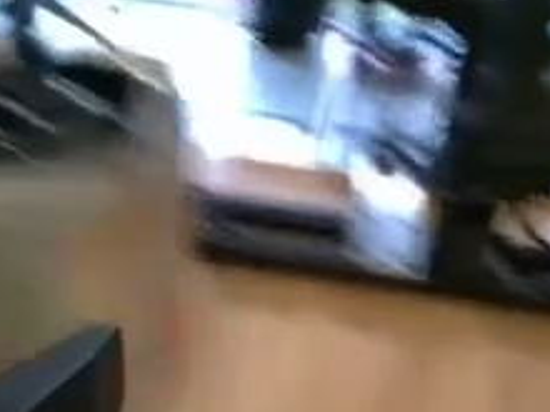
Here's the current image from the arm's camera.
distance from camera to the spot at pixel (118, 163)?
169 mm

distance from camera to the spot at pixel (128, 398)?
207 mm

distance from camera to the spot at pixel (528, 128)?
549 mm

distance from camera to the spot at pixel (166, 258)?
200 mm

